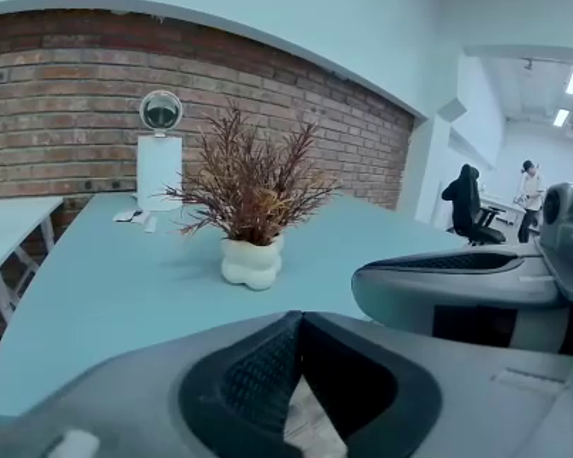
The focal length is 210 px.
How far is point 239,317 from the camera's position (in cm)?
27.3

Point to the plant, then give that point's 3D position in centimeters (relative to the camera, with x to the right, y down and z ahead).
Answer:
[250, 198], at (-4.3, -3.7, 25.8)

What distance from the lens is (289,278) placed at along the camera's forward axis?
372mm

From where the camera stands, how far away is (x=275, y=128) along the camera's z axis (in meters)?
0.921

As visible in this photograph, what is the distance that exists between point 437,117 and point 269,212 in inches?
74.56

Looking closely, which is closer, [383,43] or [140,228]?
[140,228]

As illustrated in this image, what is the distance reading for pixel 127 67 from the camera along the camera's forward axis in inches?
20.64

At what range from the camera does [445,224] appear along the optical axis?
2.805 m

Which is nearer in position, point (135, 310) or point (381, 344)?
point (381, 344)

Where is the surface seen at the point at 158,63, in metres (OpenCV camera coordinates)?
(-0.465, -0.578, 0.574)

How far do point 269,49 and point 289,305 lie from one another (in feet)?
3.268

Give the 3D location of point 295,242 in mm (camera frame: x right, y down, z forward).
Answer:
(20, 32, 502)

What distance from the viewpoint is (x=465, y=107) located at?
51.90 inches

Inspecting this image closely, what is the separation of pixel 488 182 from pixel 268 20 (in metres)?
5.198

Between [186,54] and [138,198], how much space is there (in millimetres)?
555

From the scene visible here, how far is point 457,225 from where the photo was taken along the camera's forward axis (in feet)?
6.551

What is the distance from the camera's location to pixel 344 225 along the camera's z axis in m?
0.655

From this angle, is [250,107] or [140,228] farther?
[250,107]
